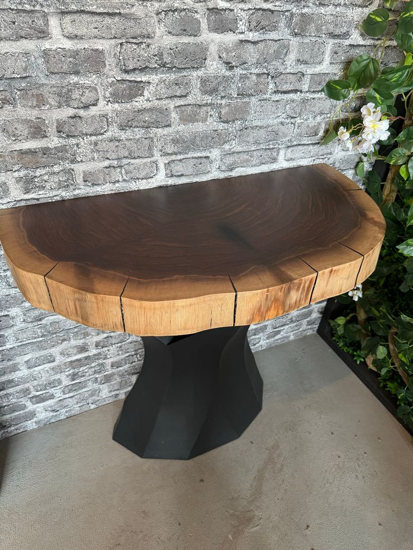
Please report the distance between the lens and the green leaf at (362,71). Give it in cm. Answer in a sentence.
The camera sees the green leaf at (362,71) at a depth of 118 cm.
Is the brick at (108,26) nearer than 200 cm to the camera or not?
Yes
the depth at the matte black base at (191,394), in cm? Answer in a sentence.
Looking through the camera, the matte black base at (191,394) is about 131 cm away.
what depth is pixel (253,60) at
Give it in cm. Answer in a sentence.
The depth of pixel (253,60) is 110 cm.
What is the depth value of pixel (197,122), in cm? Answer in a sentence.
The camera sees pixel (197,122) at a depth of 113 cm.
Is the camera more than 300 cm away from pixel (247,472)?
No
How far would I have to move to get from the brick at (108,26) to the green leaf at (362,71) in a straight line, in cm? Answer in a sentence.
The distance from the brick at (108,26) to the green leaf at (362,71) is 60 cm.
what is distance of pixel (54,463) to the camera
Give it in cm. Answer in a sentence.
The camera's distance to pixel (54,463) comes out to 137 cm.
